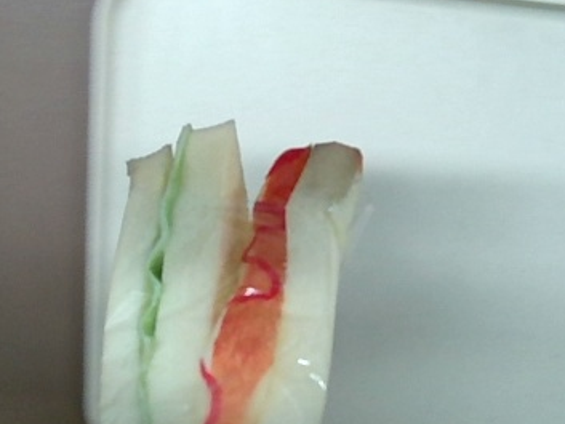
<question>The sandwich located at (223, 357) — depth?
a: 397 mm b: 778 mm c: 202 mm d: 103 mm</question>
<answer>d</answer>
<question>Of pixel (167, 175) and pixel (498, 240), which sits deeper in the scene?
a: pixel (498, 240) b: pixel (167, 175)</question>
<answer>a</answer>
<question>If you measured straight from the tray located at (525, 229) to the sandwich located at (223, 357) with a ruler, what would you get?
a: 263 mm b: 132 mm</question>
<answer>a</answer>
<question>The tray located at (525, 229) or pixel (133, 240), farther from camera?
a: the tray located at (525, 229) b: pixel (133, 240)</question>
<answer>a</answer>
